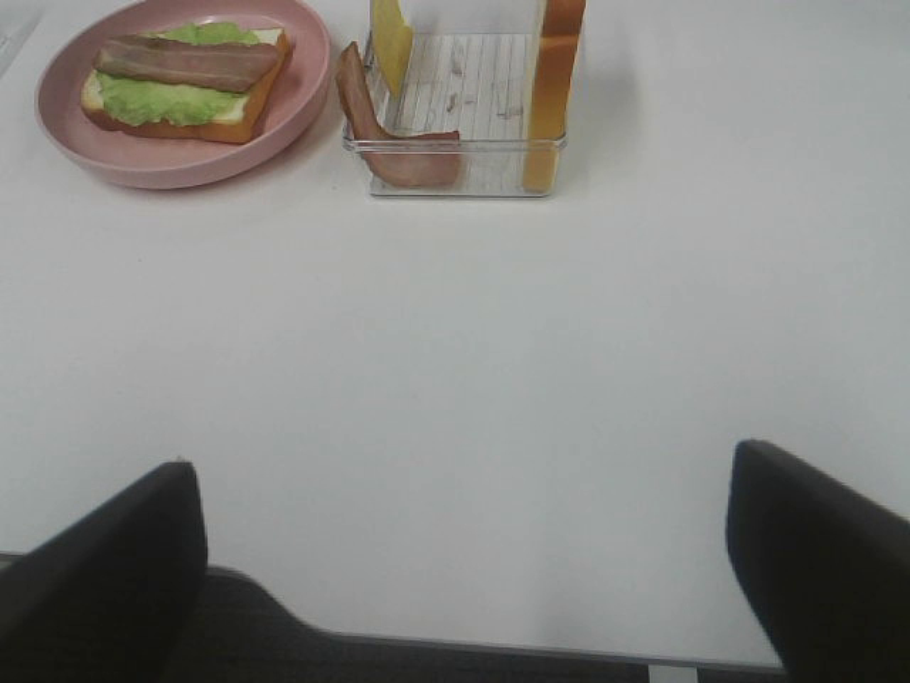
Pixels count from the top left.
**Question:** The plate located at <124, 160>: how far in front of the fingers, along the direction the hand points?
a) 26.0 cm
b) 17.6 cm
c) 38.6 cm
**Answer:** c) 38.6 cm

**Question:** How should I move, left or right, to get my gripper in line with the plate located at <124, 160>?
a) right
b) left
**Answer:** b) left

